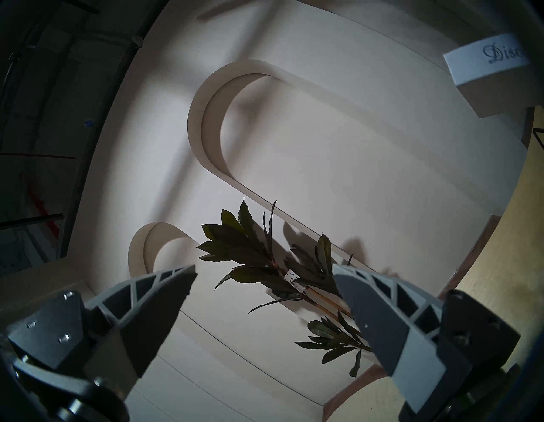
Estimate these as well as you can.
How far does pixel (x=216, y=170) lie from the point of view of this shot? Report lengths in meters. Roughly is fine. 1.5 m
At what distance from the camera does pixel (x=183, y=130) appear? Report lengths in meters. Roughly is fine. 1.4 m
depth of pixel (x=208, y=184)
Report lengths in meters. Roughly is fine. 1.4 m
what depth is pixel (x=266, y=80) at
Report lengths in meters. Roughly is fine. 1.4 m
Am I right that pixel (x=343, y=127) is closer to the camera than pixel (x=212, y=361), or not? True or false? true
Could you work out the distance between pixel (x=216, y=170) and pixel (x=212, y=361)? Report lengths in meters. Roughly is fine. 1.5 m
